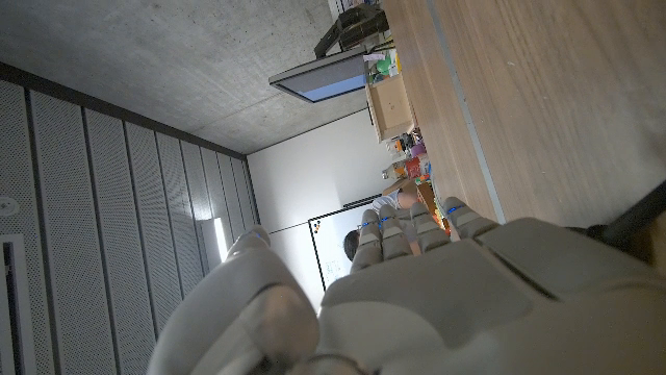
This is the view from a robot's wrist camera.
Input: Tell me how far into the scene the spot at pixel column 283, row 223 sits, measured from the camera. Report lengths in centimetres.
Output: roughly 251 centimetres
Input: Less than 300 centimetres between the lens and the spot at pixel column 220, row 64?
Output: yes
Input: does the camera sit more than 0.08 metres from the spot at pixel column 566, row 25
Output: yes
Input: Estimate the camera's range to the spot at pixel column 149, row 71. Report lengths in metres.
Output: roughly 1.27 metres
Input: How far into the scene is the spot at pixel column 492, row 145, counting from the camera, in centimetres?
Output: roughly 24 centimetres
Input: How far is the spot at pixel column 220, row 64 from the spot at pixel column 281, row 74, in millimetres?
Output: roughly 757 millimetres
